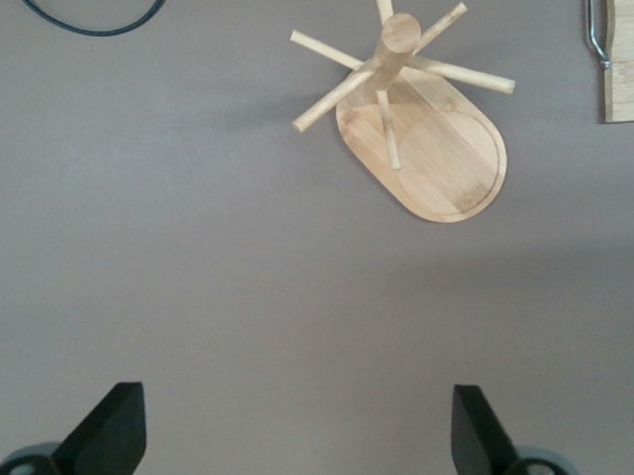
Estimate depth: the spot at 435,459. Roughly is fine.

659 millimetres

What distance separates the rack @ 414,111 from the camera? Roughly is fine.

589 millimetres

From the camera's point of view, which is nearer: the spot at 325,188 or the spot at 505,447?

The spot at 505,447

distance the spot at 76,228 and the rack @ 414,111
Roughly is fine.

427 millimetres

